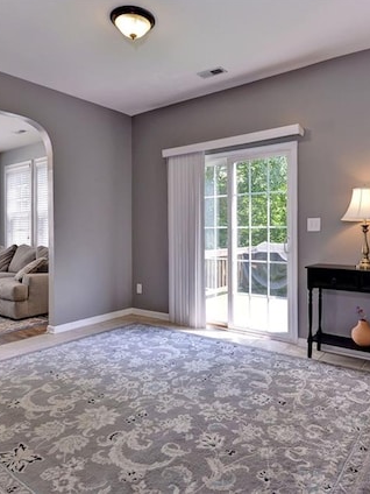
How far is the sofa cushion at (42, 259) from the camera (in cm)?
521.5
